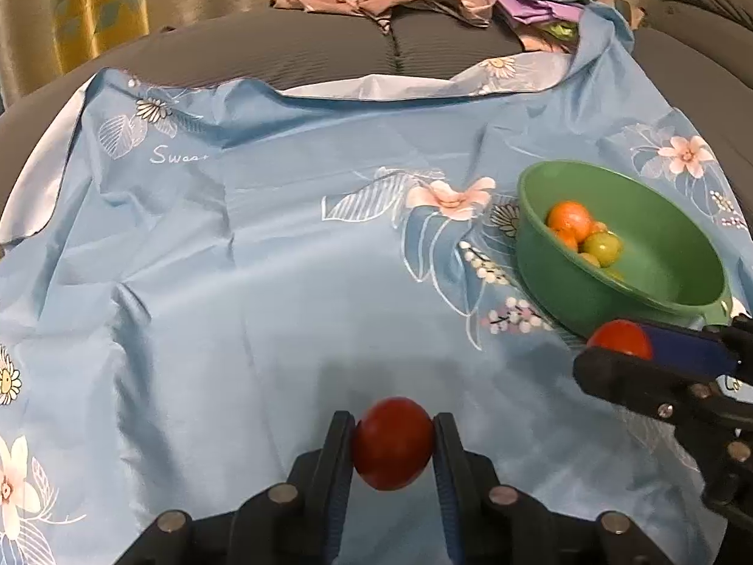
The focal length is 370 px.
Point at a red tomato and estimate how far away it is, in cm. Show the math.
Position in the image: (395, 433)
Opposite edges: (360, 475), (425, 410)
Size in the image = sqrt((425 - 360)^2 + (475 - 410)^2) = 92 px
Actual size ≈ 2.8 cm
Depth = focal length * actual size / size in the image = 370 * 2.8 / 92 = 11.3 cm
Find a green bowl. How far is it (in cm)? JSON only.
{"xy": [668, 266], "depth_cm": 31.2}
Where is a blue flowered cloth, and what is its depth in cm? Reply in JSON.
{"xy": [225, 266], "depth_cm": 29.0}
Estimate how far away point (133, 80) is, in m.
0.323
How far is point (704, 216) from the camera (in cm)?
44.6
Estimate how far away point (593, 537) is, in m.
0.063
